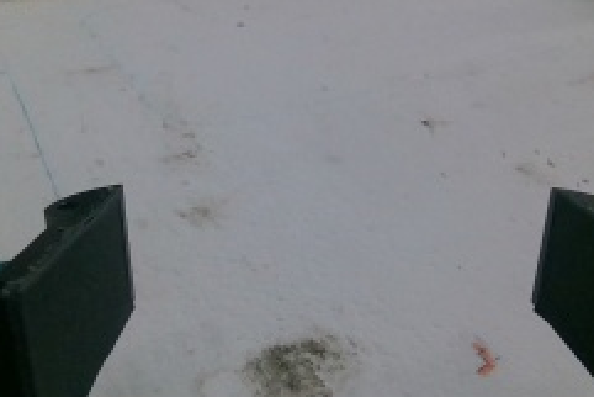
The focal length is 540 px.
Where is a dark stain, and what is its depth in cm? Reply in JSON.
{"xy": [292, 371], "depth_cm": 15.0}
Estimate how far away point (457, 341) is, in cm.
16.1
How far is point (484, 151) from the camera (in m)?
0.248
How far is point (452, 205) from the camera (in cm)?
21.4
